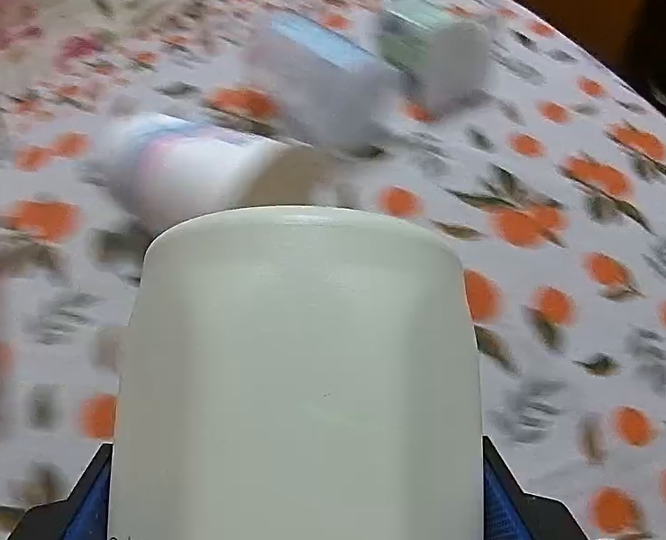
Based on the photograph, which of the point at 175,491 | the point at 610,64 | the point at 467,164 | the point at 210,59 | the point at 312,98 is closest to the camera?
the point at 175,491

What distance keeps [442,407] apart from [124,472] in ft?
0.186

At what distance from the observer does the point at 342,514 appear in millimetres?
77

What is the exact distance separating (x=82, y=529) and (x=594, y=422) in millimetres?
218

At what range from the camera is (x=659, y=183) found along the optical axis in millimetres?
319

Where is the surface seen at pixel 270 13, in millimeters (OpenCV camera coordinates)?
(-101, -446, 882)

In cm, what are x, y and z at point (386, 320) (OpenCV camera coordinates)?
(0.9, 0.8, 9.1)

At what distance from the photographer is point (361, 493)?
0.079 metres

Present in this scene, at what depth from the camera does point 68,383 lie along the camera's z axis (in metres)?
0.222

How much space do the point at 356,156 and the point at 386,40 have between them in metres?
0.091

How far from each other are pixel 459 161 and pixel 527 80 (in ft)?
0.376

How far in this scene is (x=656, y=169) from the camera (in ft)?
1.071

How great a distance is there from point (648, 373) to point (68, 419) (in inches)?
10.75

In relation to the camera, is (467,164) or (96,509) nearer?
(96,509)

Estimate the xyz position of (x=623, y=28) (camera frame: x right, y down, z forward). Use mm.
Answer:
(732, -613, 1159)

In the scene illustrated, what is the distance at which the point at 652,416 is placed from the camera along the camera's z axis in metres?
0.228

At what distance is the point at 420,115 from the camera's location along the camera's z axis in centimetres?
33.2

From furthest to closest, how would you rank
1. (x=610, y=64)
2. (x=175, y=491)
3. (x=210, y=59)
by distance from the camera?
(x=610, y=64) > (x=210, y=59) > (x=175, y=491)

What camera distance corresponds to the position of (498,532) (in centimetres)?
9.1

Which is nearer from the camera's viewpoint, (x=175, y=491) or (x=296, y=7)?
(x=175, y=491)

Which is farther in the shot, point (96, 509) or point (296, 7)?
point (296, 7)

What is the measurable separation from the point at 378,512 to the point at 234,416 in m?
0.027

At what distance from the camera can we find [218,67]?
1.152ft
